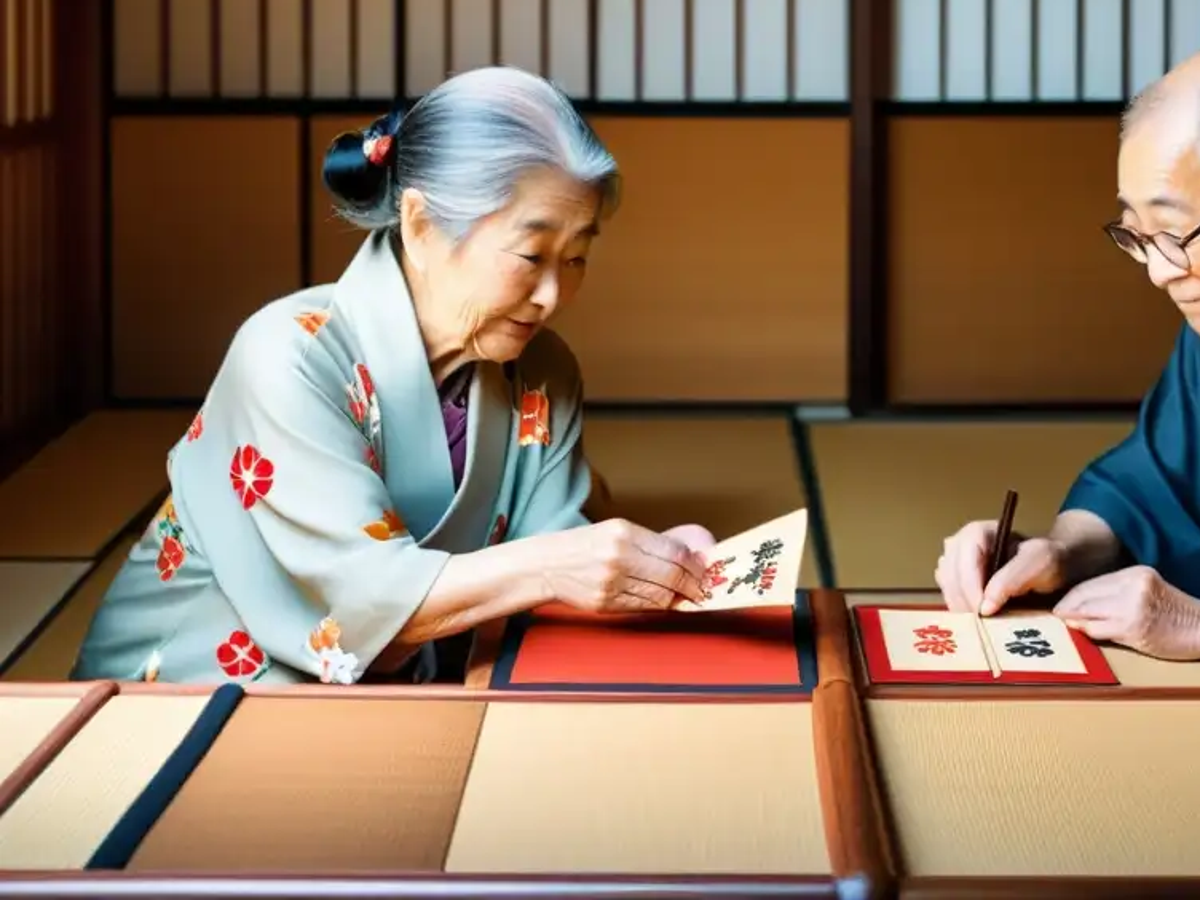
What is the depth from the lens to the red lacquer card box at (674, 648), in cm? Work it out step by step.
Opposite edges: (501, 642), (814, 642)
Real size across the line of sight: about 31.0 cm
Size in the image = 814 - 501 = 313 px
Focal length: about 2200 px
Depth = focal length * real size / size in the image = 2200 * 31.0 / 313 = 217.9 cm
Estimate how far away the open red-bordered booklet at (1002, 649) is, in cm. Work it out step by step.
Opposite edges: (859, 646), (1098, 646)
Real size across the line of sight: about 23.8 cm
Size in the image = 1098 - 859 = 239 px
Depth = focal length * real size / size in the image = 2200 * 23.8 / 239 = 219.1 cm
